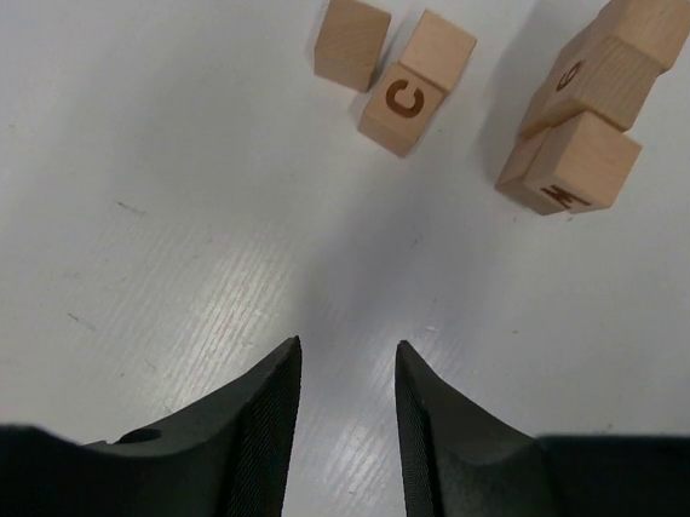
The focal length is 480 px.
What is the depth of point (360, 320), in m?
0.261
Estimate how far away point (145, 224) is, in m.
0.246
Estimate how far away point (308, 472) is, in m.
0.263
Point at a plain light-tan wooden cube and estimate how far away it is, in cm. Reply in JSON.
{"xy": [580, 168], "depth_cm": 19.3}
